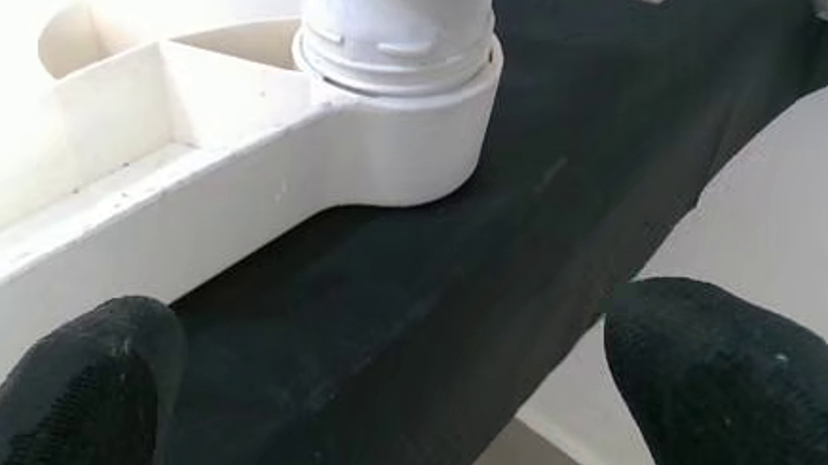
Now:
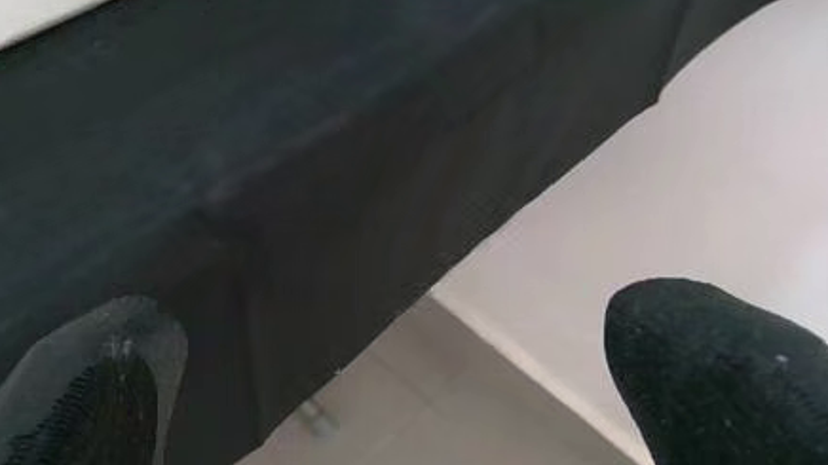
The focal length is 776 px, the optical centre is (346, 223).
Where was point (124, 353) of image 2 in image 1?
on the gripper
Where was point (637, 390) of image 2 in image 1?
on the gripper
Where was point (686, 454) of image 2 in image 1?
on the gripper
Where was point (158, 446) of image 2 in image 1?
on the gripper
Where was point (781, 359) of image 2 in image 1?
on the gripper
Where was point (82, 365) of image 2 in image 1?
on the gripper
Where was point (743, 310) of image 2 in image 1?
on the gripper
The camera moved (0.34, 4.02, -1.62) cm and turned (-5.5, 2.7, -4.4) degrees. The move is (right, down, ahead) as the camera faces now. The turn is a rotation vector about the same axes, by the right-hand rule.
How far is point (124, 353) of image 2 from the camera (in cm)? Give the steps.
Same point in image 1: it moves with the camera, so can't triangulate
Depth ≈ 8.2 cm
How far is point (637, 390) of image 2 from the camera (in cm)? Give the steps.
Same point in image 1: it moves with the camera, so can't triangulate
Depth ≈ 9.2 cm
